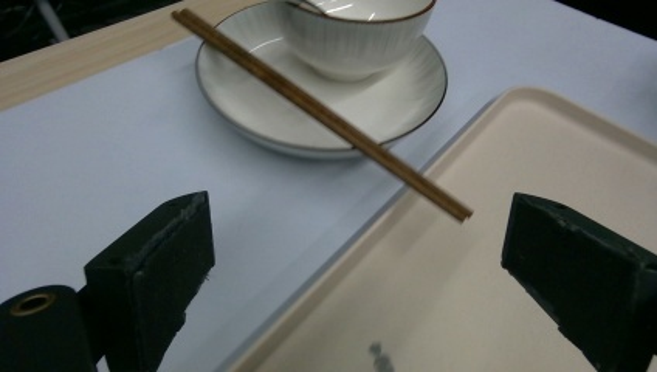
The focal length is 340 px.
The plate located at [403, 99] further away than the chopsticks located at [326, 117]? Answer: yep
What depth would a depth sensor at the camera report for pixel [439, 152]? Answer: 24.3 cm from the camera.
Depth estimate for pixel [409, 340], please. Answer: Pixel [409, 340] sits about 16.7 cm away.
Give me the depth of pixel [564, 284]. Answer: It's about 7.6 cm away.
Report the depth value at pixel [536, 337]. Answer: Pixel [536, 337] sits about 17.2 cm away.
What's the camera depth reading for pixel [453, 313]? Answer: Roughly 17.6 cm.
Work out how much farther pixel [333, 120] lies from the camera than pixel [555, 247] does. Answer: Pixel [333, 120] sits 11.9 cm further back.
